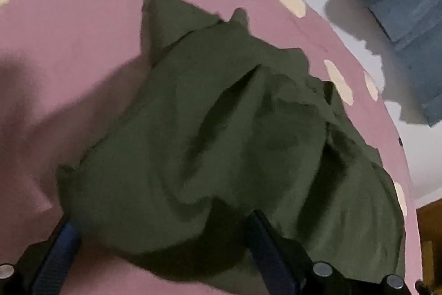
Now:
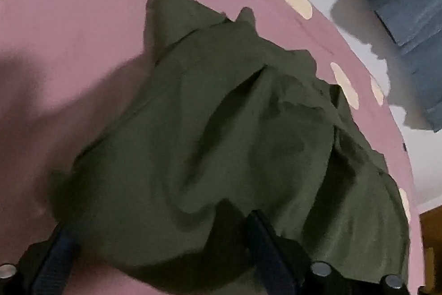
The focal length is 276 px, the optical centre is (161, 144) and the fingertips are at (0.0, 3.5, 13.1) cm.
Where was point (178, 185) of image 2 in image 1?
[174, 179]
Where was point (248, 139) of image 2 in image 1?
[243, 136]
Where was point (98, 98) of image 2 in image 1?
[98, 100]
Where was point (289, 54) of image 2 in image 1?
[282, 53]
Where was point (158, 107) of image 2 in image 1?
[156, 108]
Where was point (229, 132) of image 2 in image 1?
[224, 129]
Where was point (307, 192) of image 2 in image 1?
[300, 186]
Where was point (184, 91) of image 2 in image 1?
[179, 91]
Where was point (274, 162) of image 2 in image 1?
[268, 157]
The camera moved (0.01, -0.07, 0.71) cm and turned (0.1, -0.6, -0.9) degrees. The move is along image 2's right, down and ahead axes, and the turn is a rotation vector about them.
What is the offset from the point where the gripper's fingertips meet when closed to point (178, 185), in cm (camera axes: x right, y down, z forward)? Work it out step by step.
Match in image 1: (174, 179)
Lens distortion: small
Without the rotation = (174, 179) rotated by (-0.1, 0.6, 0.9) degrees = (176, 180)
Disparity in y = 180 - 185 = -5 px, too small to triangulate
Depth ~ 12.5 cm
Right of the camera = (x - centre x) * depth / focal length = (178 - 161) * 12.5 / 276 = 0.8 cm
Down from the camera = (y - centre y) * depth / focal length = (185 - 144) * 12.5 / 276 = 1.9 cm
From the fingertips = (right, down, depth) - fingertips = (0.8, 1.9, 12.5) - (0.0, 3.5, 13.1) = (0.8, -1.6, -0.6) cm
Between the fingers? maybe
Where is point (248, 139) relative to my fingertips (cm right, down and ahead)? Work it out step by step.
Match in image 1: (243, 136)
Lens distortion: small
Without the rotation = (243, 136) rotated by (-0.1, 0.6, 0.9) degrees = (246, 138)
Disparity in x = 246 - 248 = -2 px, too small to triangulate
Depth ~ 14.9 cm
Right of the camera ~ 4.9 cm
Down from the camera ~ -0.3 cm
From the fingertips = (right, down, depth) - fingertips = (4.9, -0.3, 14.9) - (0.0, 3.5, 13.1) = (4.9, -3.8, 1.8) cm
Between the fingers? no
